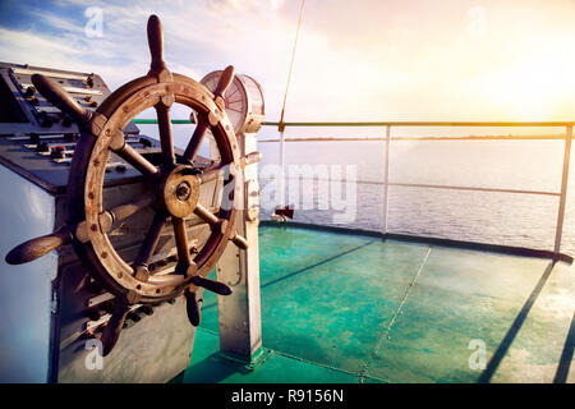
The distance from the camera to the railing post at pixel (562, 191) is three hundred fifty-one centimetres.
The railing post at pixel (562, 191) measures four centimetres across.
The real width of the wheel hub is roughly fifteen centimetres.
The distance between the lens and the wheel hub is one hundred thirty-six centimetres.
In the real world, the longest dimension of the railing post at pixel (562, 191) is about one hundred centimetres.
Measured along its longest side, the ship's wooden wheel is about ninety-three centimetres.
